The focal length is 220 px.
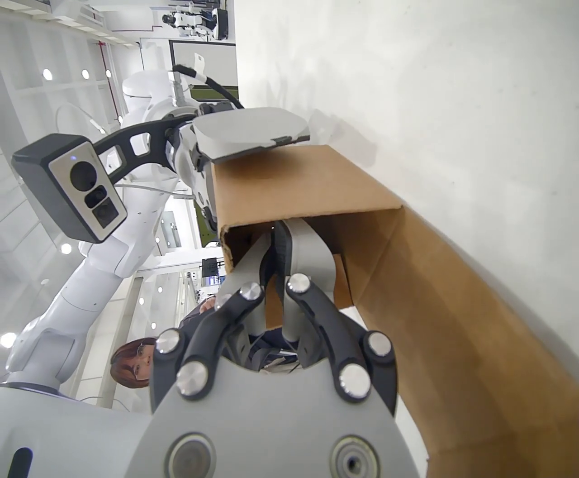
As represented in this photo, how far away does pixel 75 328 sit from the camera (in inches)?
15.37

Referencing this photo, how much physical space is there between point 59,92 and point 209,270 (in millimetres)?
4945

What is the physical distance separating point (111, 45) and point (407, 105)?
807.9cm

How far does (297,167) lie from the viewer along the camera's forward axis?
4.75 inches

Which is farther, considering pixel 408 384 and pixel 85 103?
pixel 85 103

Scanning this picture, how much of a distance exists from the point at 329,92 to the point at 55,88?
659.1 centimetres

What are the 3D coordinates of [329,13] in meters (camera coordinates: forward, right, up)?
(0.118, 0.029, 0.124)

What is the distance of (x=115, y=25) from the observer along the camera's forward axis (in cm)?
435.4

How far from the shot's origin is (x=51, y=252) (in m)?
3.81

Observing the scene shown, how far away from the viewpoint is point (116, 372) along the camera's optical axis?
786 millimetres

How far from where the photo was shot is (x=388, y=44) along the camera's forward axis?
8.5 centimetres

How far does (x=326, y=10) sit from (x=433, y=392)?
209 millimetres

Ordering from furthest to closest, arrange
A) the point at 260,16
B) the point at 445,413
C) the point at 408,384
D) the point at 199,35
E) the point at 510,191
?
the point at 199,35 → the point at 260,16 → the point at 408,384 → the point at 445,413 → the point at 510,191

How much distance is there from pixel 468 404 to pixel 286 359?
838 mm

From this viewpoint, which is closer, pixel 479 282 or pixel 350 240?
pixel 479 282

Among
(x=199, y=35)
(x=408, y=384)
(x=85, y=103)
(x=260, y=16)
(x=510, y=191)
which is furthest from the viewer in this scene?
(x=85, y=103)

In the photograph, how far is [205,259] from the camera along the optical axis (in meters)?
5.52

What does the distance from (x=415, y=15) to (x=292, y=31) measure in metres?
0.13

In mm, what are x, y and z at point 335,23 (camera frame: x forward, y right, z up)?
(115, 31, 114)

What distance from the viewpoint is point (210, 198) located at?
16.2cm

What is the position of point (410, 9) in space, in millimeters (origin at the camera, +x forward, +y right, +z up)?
(72, 48, 80)

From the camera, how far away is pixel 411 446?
0.342ft

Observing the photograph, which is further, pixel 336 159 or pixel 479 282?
pixel 336 159
